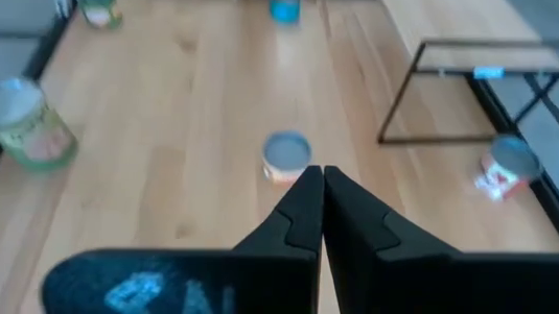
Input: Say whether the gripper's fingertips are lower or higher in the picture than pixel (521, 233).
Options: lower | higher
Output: higher
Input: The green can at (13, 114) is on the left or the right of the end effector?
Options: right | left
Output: left
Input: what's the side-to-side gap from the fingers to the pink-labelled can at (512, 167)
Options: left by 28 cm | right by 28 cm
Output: right by 28 cm
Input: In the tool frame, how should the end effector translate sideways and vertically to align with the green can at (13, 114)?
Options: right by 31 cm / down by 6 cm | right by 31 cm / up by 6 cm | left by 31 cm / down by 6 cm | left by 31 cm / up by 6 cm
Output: left by 31 cm / down by 6 cm
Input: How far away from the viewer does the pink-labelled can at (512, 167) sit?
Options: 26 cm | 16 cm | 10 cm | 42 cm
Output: 42 cm
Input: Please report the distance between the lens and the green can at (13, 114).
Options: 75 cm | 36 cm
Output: 36 cm
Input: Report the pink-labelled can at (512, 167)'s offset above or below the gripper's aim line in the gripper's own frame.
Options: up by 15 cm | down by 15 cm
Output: down by 15 cm
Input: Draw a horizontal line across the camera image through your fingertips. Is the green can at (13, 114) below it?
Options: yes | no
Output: no
